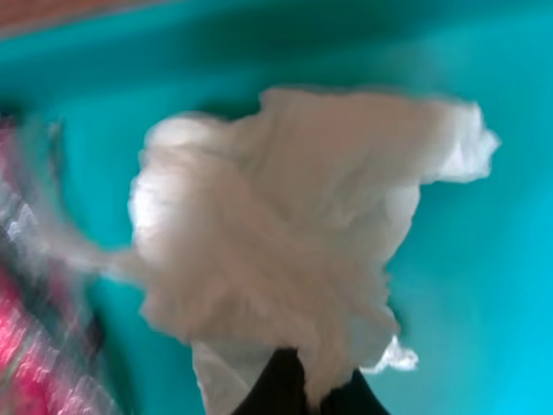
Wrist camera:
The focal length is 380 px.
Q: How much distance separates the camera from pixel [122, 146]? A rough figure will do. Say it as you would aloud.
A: Eleven centimetres
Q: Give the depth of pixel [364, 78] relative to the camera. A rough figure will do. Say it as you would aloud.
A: Ten centimetres
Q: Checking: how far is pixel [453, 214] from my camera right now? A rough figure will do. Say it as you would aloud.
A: Ten centimetres
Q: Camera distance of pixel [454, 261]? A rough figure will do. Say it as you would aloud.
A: Eleven centimetres
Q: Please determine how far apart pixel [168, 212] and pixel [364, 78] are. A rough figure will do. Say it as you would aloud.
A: Six centimetres
